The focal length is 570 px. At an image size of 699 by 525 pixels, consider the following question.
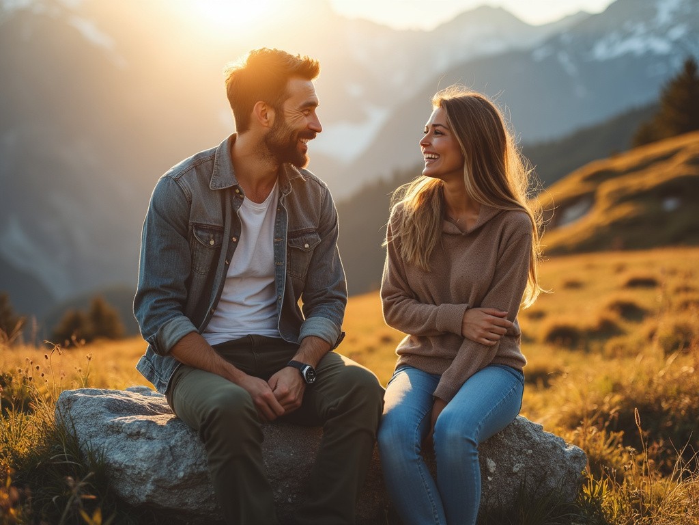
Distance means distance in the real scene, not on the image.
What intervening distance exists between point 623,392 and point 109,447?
205 inches

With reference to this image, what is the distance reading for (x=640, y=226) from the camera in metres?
28.8

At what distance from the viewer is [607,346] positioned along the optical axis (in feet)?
31.6

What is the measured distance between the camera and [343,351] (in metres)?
11.5

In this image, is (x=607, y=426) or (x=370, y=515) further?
(x=607, y=426)

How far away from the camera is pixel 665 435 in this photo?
5.58m

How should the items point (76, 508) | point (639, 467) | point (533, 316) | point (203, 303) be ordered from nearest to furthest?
point (76, 508), point (203, 303), point (639, 467), point (533, 316)

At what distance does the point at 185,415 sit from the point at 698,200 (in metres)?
32.4

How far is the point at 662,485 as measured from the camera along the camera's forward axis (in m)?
4.39

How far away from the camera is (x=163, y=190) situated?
12.0 ft

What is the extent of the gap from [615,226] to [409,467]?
29.9 m

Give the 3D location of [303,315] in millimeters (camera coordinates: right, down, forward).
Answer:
(-348, 400, 4273)

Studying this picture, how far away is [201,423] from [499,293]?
2049 mm

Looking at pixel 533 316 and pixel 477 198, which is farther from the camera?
pixel 533 316

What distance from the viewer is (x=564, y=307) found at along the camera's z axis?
548 inches

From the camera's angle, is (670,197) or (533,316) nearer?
(533,316)

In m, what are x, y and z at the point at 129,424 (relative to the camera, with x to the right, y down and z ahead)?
(-1.34, 0.99, 3.45)

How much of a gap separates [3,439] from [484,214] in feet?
11.8

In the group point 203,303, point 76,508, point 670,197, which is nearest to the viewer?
point 76,508

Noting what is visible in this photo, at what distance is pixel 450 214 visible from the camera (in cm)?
418

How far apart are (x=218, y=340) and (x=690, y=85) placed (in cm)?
5794

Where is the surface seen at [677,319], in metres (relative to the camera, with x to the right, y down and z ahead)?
(4.97, 0.86, 8.56)

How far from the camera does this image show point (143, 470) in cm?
318
